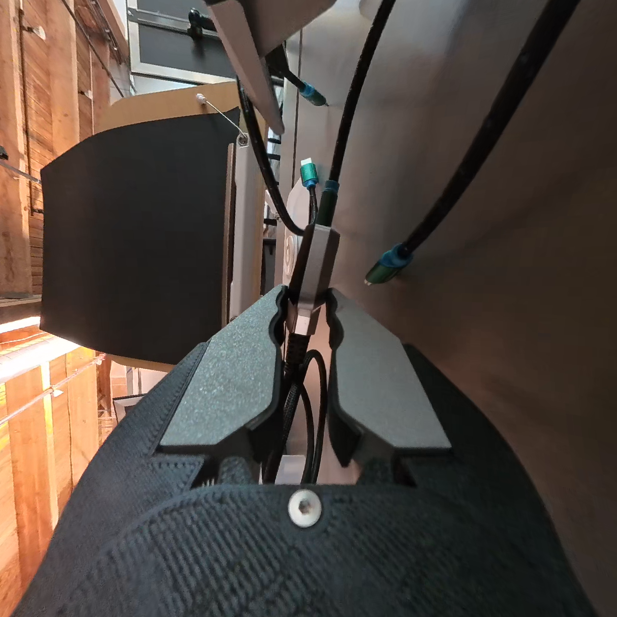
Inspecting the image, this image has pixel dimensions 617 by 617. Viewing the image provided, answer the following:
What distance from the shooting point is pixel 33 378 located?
10.994ft

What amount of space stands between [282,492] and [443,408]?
0.046 meters

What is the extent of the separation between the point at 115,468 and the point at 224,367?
34 mm

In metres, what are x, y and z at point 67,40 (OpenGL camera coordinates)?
(-3.444, 3.823, -4.067)

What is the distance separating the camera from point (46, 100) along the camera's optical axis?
13.126ft

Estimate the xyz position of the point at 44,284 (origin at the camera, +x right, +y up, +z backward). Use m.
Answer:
(-0.462, 0.041, -0.486)

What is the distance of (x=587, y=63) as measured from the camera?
0.269 ft

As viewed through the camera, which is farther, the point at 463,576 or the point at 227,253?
the point at 227,253

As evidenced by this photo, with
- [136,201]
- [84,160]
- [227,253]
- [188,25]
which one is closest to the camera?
[227,253]

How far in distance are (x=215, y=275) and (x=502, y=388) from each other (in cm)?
28.6

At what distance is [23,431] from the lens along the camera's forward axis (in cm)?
340.0

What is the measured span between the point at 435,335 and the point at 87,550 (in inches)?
5.45

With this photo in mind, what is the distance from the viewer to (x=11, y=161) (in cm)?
311.2

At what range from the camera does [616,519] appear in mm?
70

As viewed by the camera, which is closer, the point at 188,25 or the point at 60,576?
the point at 60,576

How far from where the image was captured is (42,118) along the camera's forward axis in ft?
12.890

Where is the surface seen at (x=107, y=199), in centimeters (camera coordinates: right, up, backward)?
(-26.7, 14.3, -37.2)

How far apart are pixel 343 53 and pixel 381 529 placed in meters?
0.366

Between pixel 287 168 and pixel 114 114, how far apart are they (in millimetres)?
277

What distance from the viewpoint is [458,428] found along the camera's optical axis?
2.63 inches

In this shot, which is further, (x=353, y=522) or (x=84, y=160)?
(x=84, y=160)

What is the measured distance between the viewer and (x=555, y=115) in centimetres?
8.9

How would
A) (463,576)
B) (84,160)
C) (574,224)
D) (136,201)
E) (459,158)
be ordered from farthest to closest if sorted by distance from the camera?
(84,160)
(136,201)
(459,158)
(574,224)
(463,576)
